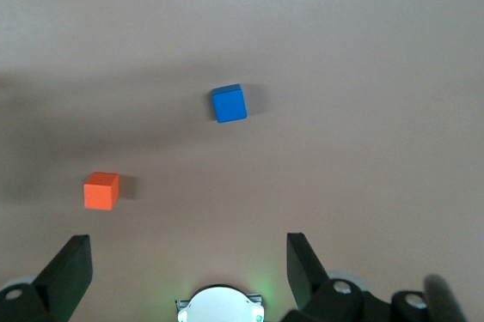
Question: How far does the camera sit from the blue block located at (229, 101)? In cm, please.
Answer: 53.9 centimetres

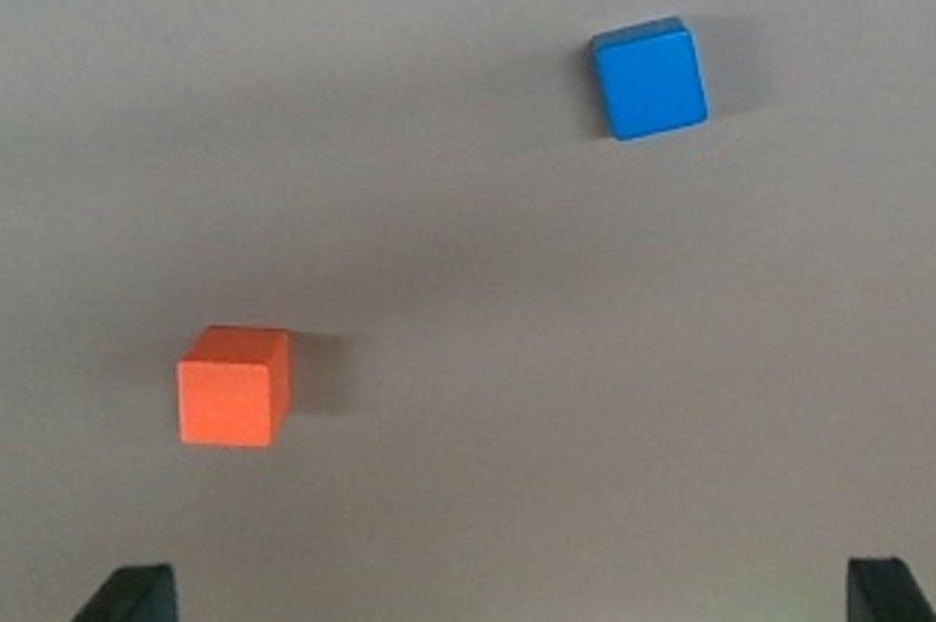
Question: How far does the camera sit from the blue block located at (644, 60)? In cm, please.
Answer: 57.2 centimetres

